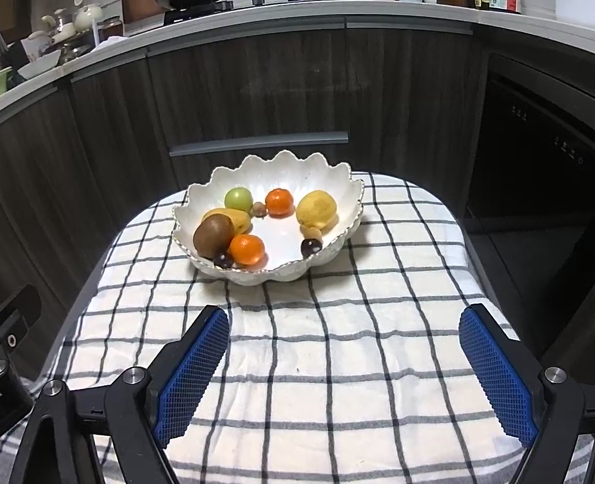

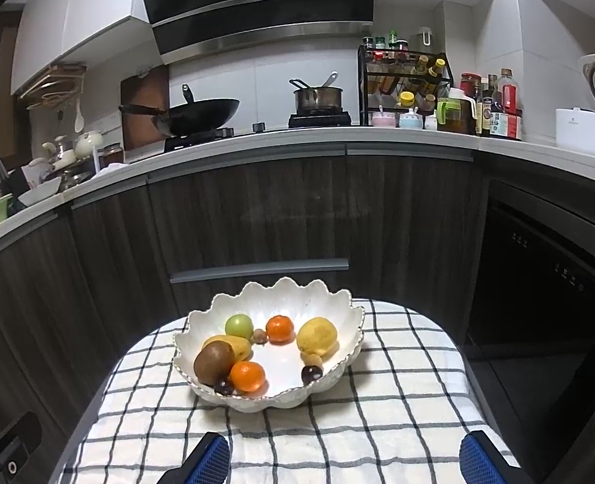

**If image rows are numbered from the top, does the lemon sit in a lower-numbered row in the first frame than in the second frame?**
Yes

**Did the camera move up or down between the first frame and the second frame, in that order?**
Up

